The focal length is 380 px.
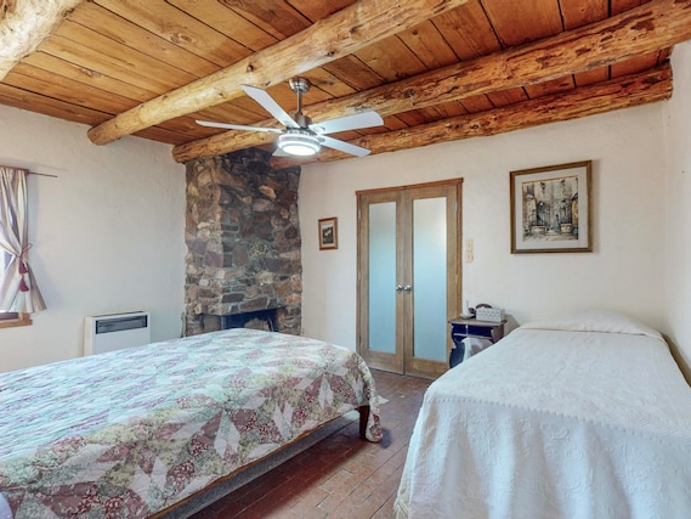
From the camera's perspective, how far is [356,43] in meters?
1.94

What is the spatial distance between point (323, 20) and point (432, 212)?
2469 millimetres

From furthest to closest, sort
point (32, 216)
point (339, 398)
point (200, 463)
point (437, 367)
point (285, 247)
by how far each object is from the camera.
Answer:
point (285, 247)
point (437, 367)
point (32, 216)
point (339, 398)
point (200, 463)

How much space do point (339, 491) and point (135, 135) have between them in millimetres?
3910

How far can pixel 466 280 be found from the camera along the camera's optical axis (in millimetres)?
3864

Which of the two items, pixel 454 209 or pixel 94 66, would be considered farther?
pixel 454 209

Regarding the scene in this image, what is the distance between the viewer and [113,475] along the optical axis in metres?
1.41

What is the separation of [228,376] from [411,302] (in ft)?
8.37

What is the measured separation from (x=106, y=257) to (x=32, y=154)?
1.09m

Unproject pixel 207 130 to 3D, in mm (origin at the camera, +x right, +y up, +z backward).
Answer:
(-1416, 1315, -3813)

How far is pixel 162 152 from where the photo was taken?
13.9 ft

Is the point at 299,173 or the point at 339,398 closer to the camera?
the point at 339,398

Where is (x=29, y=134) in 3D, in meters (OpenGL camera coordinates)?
(-2.79, 1.11, -3.25)

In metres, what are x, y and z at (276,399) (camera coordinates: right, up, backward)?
(-0.39, -0.78, -2.11)

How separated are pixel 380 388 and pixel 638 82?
331 cm

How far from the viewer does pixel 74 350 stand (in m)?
3.53

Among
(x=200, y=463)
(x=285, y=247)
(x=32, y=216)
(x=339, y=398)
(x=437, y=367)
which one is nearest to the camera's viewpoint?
(x=200, y=463)

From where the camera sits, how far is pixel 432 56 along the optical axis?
2486 mm

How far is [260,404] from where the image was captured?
2.02 meters

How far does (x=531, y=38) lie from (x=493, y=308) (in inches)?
88.1

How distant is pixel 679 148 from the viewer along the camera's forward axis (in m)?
2.50

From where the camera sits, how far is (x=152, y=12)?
197 centimetres

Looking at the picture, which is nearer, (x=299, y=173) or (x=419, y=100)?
(x=419, y=100)
